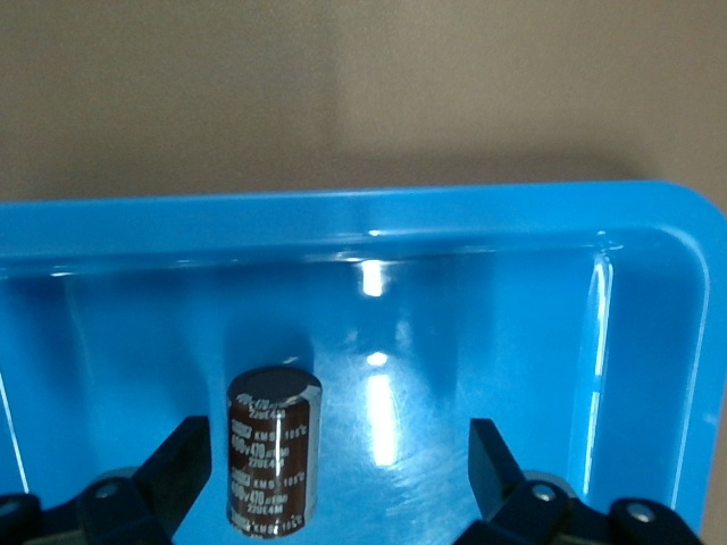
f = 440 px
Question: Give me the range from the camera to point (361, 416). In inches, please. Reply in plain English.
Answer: I'd say 6.5 in.

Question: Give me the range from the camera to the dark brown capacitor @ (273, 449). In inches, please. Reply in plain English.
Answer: I'd say 5.2 in.

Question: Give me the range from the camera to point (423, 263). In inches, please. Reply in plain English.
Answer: I'd say 6.0 in.

